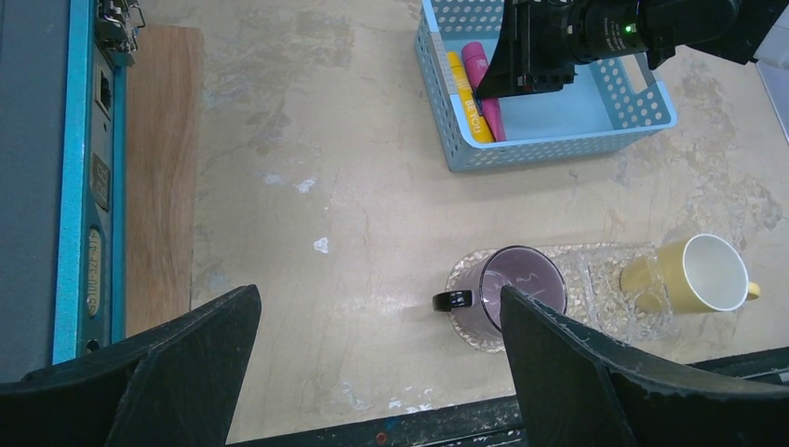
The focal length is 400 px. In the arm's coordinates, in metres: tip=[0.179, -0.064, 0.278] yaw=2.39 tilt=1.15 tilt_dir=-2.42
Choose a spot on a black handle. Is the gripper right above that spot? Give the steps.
Black handle: at (450, 300)
Spot straight below the gripper: (334, 329)
Offset right in the image ≈ 0.099 m
Offset up in the image ≈ 0.023 m
Image right, in the arm's axes = (cos(yaw), sin(yaw)) = (cos(2.39), sin(2.39)) = (-0.731, 0.683)
Image up, in the arm's axes = (-sin(yaw), cos(yaw)) = (-0.683, -0.731)
Move = offset right · image right + offset up · image up = 0.099 · (-0.731, 0.683) + 0.023 · (-0.683, -0.731) = (-0.088, 0.051) m
New position = tip + move = (0.179, -0.064) + (-0.088, 0.051) = (0.091, -0.013) m
Length of the move = √((-0.088)² + 0.051²) = 0.102 m
Lined up (within 0.02 m)? 0.102 ≥ 0.02, so no
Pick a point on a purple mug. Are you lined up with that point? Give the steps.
Purple mug: at (518, 267)
Spot straight below the gripper: (334, 329)
Offset right in the image ≈ 0.175 m
Offset up in the image ≈ 0.058 m
Image right, in the arm's axes = (cos(yaw), sin(yaw)) = (cos(2.39), sin(2.39)) = (-0.731, 0.683)
Image up, in the arm's axes = (-sin(yaw), cos(yaw)) = (-0.683, -0.731)
Move = offset right · image right + offset up · image up = 0.175 · (-0.731, 0.683) + 0.058 · (-0.683, -0.731) = (-0.168, 0.077) m
New position = tip + move = (0.179, -0.064) + (-0.168, 0.077) = (0.011, 0.013) m
Length of the move = √((-0.168)² + 0.077²) = 0.185 m
Lined up (within 0.02 m)? 0.185 ≥ 0.02, so no
